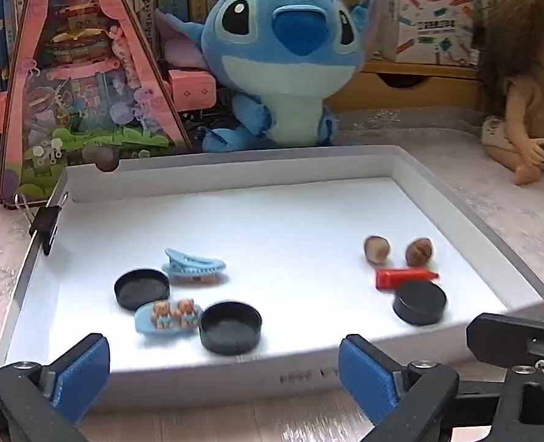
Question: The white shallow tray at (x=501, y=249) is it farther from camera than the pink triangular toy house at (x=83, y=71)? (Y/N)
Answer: N.

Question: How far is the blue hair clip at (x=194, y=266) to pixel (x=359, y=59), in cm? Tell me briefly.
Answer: Somewhere around 26.2 cm.

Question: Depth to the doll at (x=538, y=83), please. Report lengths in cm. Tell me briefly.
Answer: Its depth is about 46.6 cm.

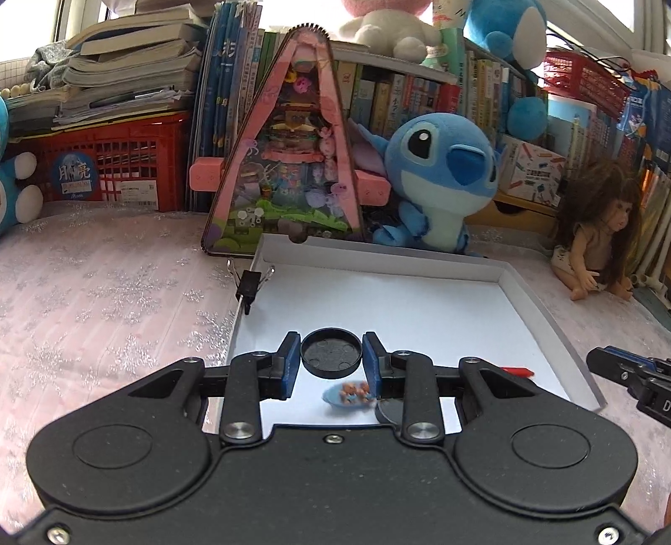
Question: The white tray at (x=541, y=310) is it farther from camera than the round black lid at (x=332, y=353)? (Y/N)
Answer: Y.

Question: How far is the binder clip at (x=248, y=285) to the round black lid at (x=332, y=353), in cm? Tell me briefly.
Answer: Somewhere around 10.7 cm.

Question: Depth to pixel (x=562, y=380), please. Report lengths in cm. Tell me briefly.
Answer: Its depth is about 22.8 cm.

